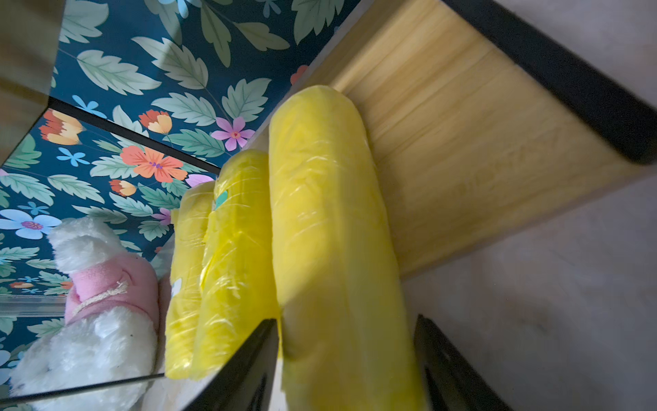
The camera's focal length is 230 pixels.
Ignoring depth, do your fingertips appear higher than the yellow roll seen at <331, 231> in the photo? no
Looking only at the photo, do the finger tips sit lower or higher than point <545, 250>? lower
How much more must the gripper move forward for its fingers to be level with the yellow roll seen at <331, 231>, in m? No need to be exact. 0.02m
